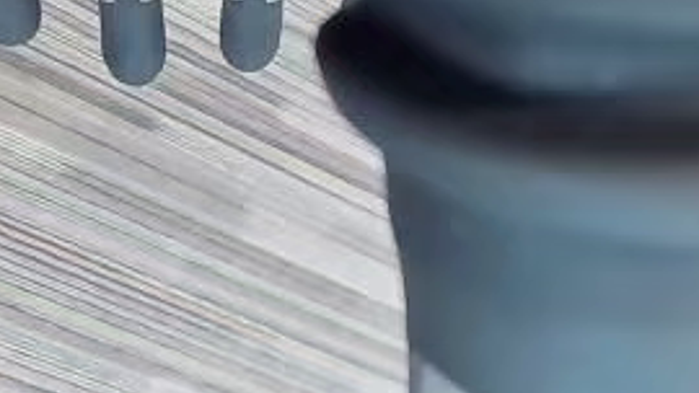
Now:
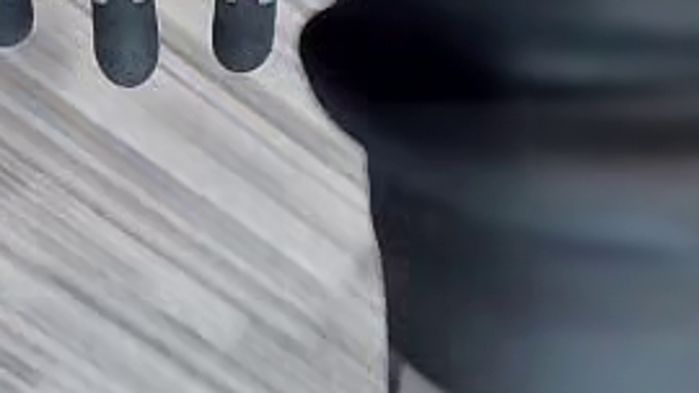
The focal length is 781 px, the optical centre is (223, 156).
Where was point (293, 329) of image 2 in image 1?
out of view
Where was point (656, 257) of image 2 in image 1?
on the gripper
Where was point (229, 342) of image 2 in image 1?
out of view
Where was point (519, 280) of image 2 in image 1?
on the gripper
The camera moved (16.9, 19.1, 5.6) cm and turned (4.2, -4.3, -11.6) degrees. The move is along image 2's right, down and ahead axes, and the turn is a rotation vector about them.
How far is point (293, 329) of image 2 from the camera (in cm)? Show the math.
Match in image 1: out of view, so can't triangulate
Depth: about 57.8 cm
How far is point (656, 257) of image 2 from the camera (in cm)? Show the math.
Match in image 1: it moves with the camera, so can't triangulate
Depth: about 6.8 cm
